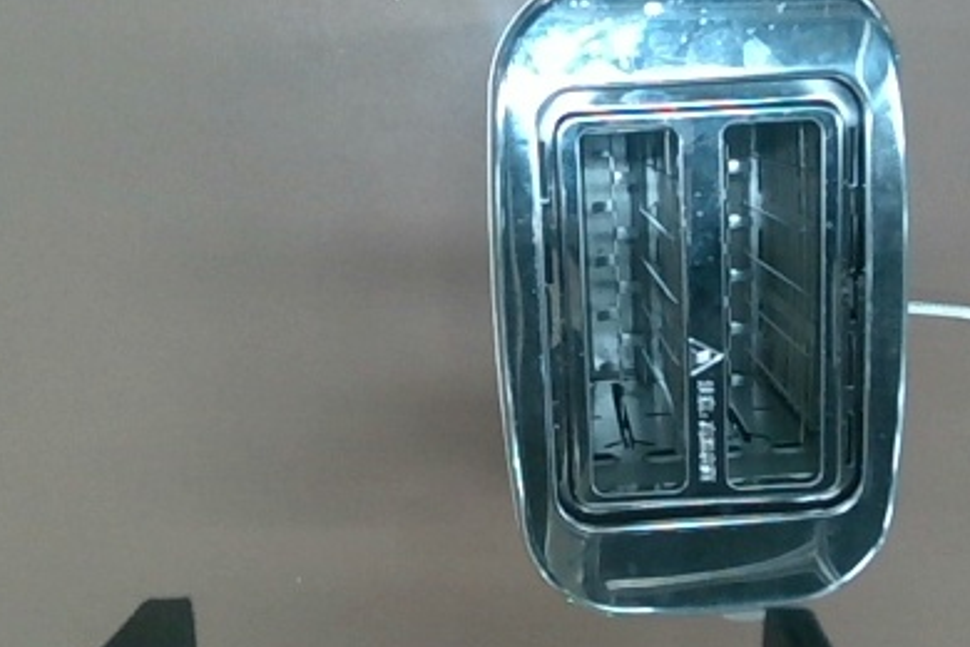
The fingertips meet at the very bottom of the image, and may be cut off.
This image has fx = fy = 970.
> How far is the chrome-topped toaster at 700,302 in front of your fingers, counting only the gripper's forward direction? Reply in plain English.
Along where the gripper points, the separation between its tips and the chrome-topped toaster at 700,302 is 0.199 m.
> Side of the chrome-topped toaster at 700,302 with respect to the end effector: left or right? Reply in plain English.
Horizontally, the chrome-topped toaster at 700,302 is offset from the gripper to the right.
